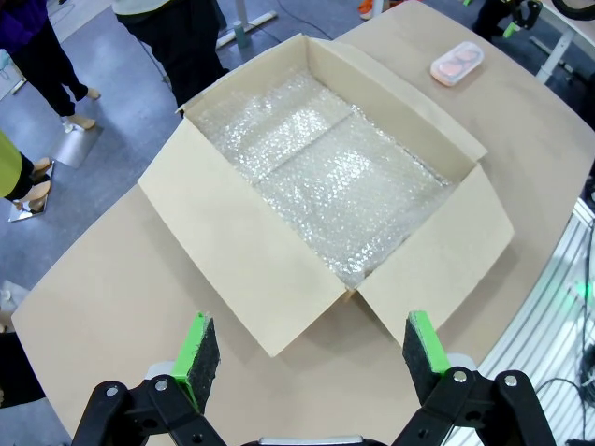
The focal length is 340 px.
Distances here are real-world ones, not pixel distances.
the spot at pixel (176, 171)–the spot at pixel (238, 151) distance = 0.111m.
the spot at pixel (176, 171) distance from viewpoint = 0.473m.
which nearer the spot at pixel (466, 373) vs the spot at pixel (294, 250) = The spot at pixel (466, 373).
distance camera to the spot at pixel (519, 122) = 0.572m.
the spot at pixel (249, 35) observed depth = 1.981m.
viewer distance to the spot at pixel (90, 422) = 0.071m.
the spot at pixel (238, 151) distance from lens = 0.538m.
